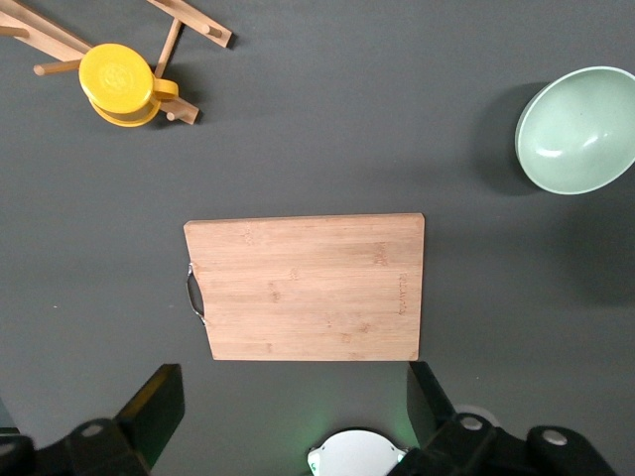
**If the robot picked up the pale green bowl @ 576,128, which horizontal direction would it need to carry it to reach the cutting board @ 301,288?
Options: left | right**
left

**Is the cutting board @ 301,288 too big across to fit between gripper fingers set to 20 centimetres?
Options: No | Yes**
Yes

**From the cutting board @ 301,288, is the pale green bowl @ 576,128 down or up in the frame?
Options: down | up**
up

